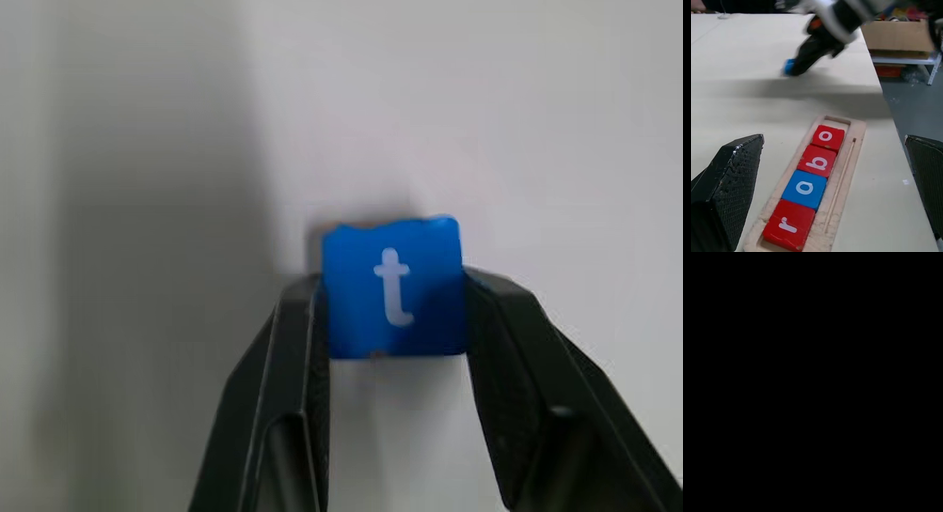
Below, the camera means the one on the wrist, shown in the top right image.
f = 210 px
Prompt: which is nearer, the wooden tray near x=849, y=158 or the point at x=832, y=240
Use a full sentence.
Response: Of the wooden tray near x=849, y=158 and the point at x=832, y=240, the shallower in depth is the point at x=832, y=240.

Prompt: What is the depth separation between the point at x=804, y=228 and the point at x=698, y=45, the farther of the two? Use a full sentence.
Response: The camera's distance to the point at x=698, y=45 is greater than its distance to the point at x=804, y=228 by 11.8 in.

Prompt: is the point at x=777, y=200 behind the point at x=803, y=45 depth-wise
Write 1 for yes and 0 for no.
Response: 0

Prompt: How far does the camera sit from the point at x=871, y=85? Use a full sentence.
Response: The camera depth at the point at x=871, y=85 is 12.9 in.

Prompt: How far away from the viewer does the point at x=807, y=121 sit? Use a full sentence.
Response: Along the camera's viewing axis, the point at x=807, y=121 is 10.2 in out.

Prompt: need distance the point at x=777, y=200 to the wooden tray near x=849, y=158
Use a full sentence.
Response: The Euclidean distance from the point at x=777, y=200 to the wooden tray near x=849, y=158 measures 3.3 in.

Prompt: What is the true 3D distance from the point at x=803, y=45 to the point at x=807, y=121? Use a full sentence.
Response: From the point at x=803, y=45 to the point at x=807, y=121 it is 4.9 in.

